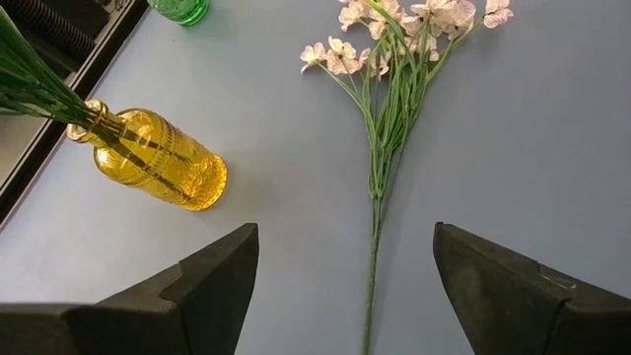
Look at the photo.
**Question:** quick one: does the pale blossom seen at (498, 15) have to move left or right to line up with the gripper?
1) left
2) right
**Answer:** 1

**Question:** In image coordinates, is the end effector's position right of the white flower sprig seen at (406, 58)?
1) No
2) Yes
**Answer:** 1

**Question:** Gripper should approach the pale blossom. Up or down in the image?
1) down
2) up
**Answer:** 2

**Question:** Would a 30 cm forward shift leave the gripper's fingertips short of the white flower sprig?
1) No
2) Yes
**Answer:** 1

